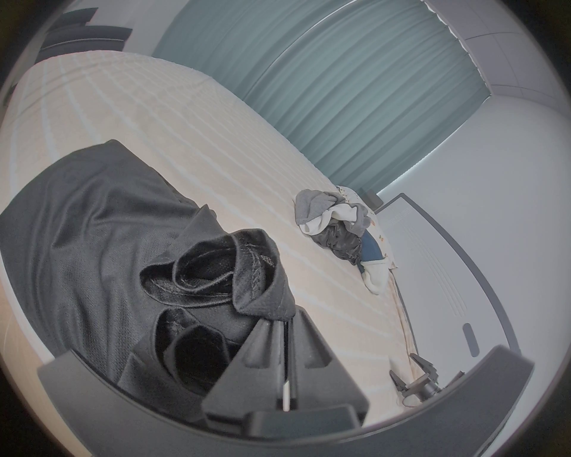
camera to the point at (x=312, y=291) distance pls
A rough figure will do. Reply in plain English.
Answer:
The camera is separated from the point at (x=312, y=291) by 273 millimeters.
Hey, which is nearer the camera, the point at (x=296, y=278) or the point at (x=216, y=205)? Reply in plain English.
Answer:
Looking at the point at (x=296, y=278) and the point at (x=216, y=205), what sits nearer the lens is the point at (x=216, y=205).
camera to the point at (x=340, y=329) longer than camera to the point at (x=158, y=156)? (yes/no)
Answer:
yes
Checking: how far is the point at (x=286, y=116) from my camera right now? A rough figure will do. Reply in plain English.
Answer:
The point at (x=286, y=116) sits 1297 millimeters from the camera.
